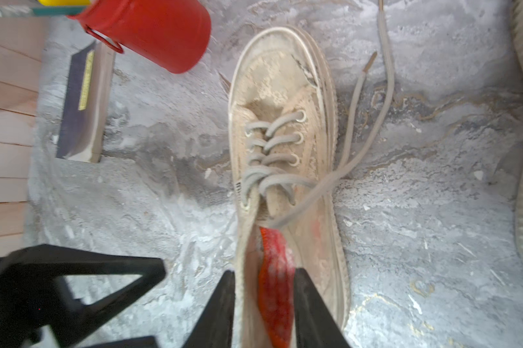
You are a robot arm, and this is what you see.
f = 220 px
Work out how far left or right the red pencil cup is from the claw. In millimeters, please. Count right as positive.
-119
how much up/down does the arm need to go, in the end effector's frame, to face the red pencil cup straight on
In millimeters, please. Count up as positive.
+113
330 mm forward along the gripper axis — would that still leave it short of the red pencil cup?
No.
